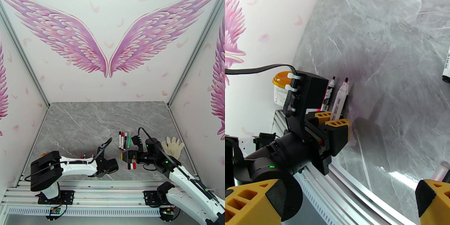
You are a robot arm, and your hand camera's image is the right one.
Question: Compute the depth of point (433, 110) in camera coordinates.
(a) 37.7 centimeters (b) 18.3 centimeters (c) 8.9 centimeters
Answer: (b)

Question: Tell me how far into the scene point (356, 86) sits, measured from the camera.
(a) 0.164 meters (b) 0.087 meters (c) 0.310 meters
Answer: (c)

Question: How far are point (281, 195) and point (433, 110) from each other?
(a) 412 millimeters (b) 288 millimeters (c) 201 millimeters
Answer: (c)

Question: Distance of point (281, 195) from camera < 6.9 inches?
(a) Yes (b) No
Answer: (a)

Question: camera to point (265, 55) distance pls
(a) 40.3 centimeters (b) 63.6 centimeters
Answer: (b)

